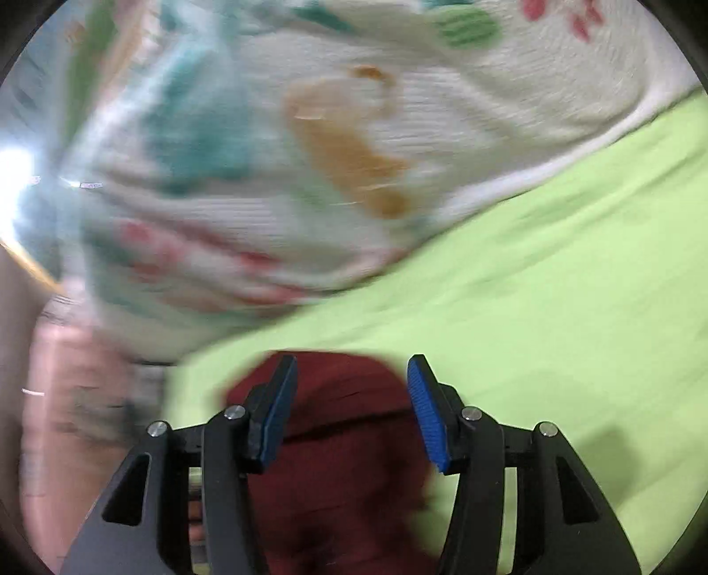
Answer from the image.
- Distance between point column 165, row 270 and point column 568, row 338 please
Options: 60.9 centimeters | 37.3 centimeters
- 37.3 centimeters
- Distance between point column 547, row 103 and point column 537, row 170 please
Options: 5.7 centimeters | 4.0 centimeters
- 5.7 centimeters
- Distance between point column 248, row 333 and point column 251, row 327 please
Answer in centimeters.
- 0.9 centimeters
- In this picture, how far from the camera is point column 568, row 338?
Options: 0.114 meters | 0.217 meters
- 0.114 meters
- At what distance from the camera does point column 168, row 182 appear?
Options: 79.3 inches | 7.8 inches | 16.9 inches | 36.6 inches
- 7.8 inches
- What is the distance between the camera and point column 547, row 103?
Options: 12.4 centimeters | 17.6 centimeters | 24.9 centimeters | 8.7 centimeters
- 12.4 centimeters
